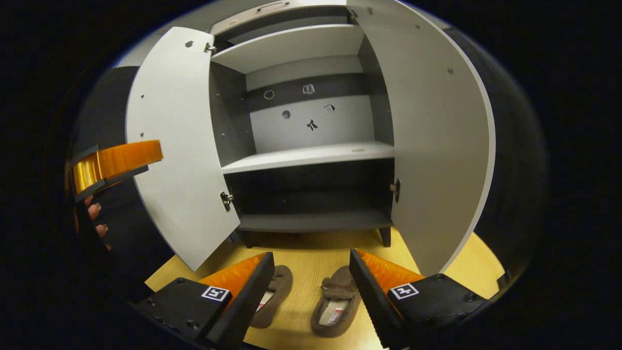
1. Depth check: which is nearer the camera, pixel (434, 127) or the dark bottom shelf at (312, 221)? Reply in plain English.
Looking at pixel (434, 127) and the dark bottom shelf at (312, 221), what sits nearer the lens is pixel (434, 127).
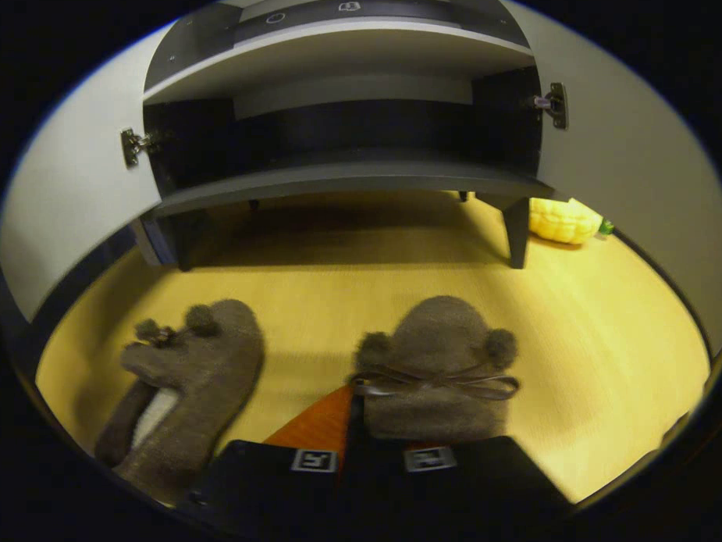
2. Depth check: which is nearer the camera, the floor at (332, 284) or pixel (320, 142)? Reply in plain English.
Looking at the floor at (332, 284) and pixel (320, 142), what sits nearer the lens is the floor at (332, 284).
